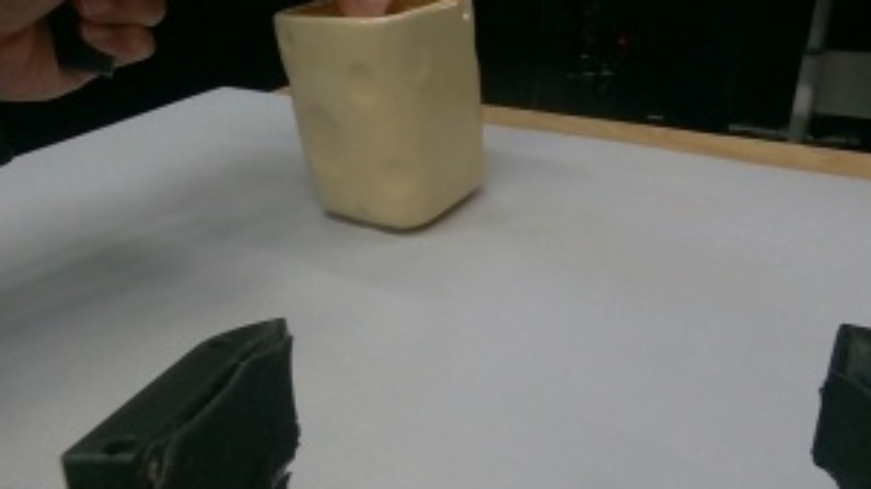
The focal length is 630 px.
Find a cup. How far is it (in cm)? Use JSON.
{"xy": [383, 70], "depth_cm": 29.4}
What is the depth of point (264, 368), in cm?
8.3
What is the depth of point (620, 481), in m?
0.201
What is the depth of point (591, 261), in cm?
31.2
